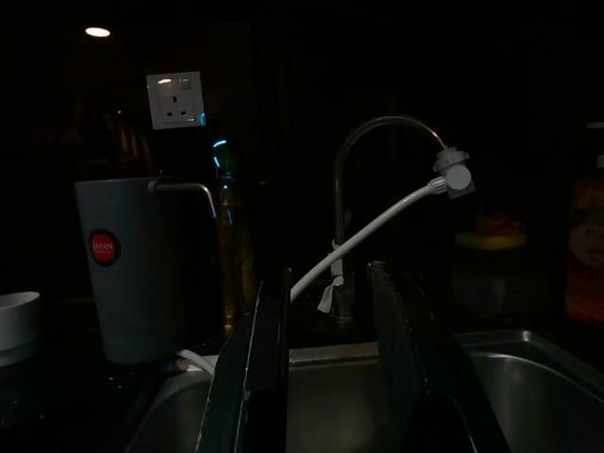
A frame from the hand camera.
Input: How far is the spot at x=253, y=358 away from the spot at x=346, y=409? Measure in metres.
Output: 0.450 m
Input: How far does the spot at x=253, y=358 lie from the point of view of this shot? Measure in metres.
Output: 0.071 m
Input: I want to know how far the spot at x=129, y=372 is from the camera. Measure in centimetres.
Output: 47.4 cm
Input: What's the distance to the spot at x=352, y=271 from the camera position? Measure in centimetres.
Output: 52.1 cm
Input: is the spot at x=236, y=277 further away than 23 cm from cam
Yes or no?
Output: yes
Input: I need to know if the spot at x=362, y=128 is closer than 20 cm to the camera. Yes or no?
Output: no
